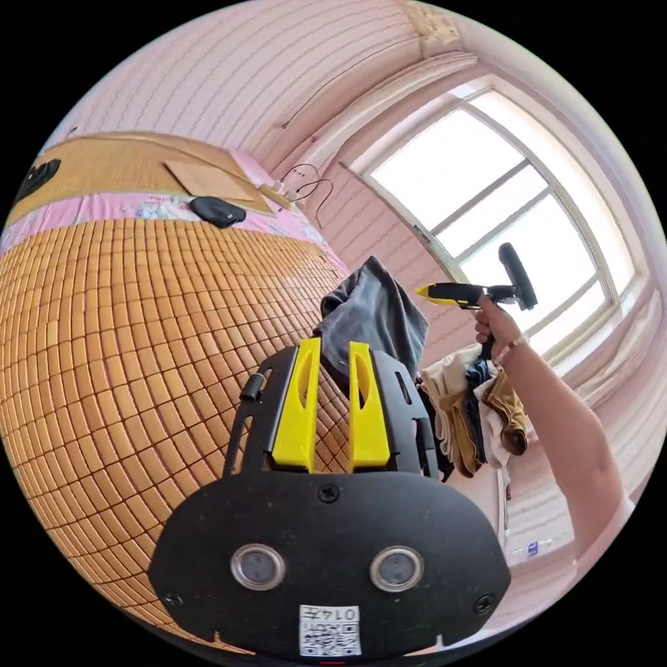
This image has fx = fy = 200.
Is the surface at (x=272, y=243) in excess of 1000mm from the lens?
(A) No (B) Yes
A
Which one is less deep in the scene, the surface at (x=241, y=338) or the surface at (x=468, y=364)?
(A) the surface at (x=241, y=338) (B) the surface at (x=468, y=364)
A
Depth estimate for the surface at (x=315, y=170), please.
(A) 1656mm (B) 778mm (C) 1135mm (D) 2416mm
C
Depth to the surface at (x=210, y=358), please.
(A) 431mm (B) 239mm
B
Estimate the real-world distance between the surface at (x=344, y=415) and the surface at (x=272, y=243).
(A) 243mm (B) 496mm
B
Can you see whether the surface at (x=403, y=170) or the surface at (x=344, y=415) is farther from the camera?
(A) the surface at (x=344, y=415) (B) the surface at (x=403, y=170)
B
